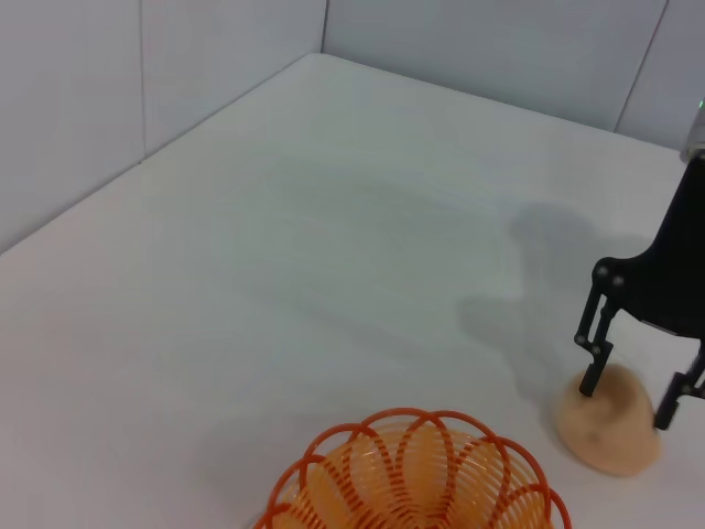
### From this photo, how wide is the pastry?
5.6 cm

